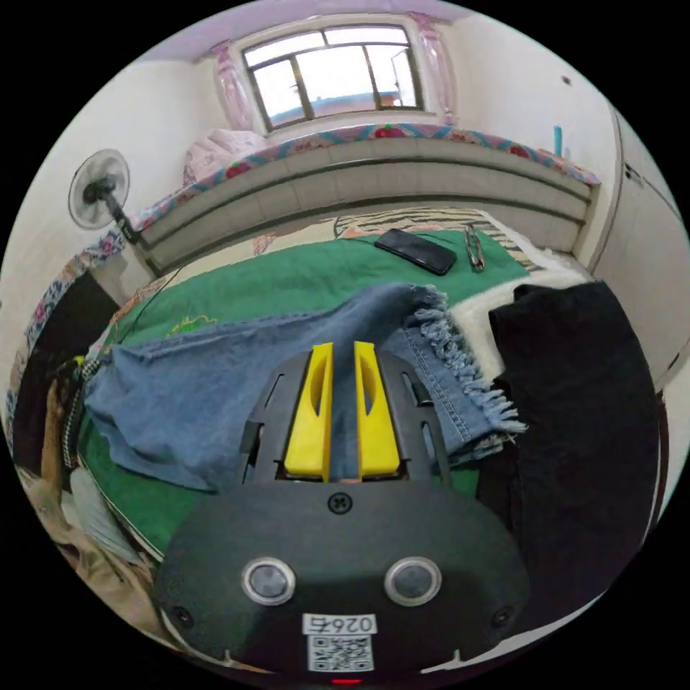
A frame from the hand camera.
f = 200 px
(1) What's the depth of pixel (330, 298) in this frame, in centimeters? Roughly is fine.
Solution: 43 centimetres
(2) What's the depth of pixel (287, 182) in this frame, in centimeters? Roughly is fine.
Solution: 100 centimetres
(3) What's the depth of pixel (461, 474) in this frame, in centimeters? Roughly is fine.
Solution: 21 centimetres
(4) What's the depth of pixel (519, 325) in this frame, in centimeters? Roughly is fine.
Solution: 23 centimetres
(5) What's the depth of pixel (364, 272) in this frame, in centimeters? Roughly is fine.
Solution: 46 centimetres
